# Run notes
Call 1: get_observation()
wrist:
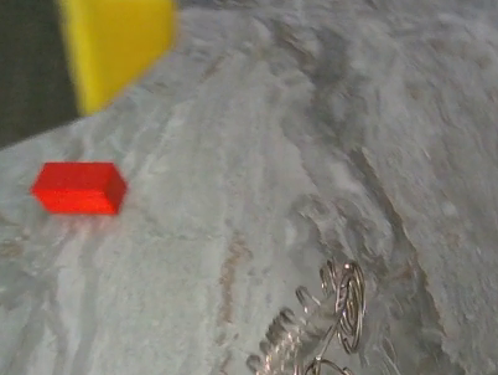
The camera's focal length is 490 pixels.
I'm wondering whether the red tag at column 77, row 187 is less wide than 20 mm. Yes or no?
No
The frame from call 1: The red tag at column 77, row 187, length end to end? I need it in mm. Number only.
68
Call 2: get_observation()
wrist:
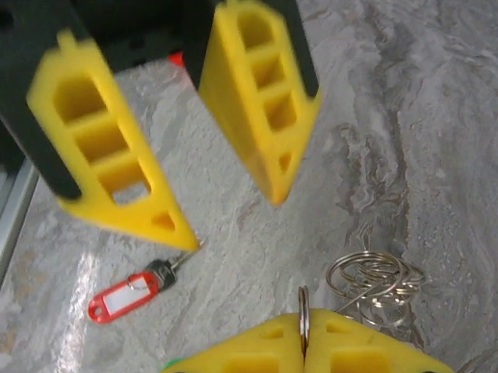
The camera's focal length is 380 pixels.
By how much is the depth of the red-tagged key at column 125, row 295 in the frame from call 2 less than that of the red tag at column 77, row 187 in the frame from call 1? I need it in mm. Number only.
91
